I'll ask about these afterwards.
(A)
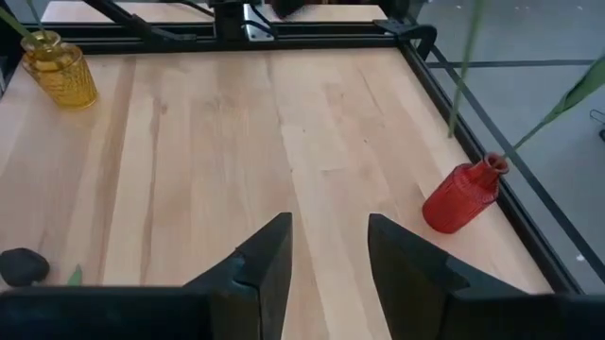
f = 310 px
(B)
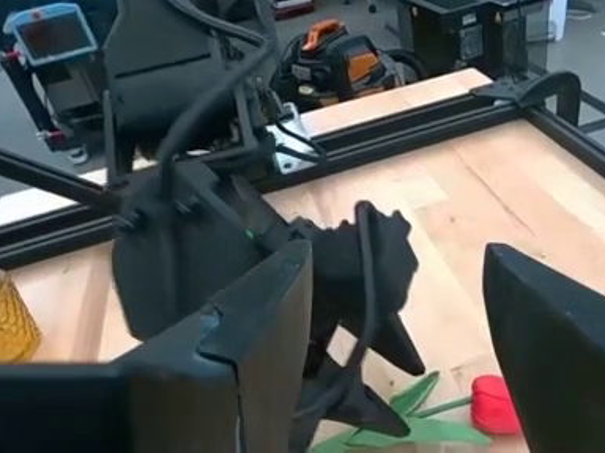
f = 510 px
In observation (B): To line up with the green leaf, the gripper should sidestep right.
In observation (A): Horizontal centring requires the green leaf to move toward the right.
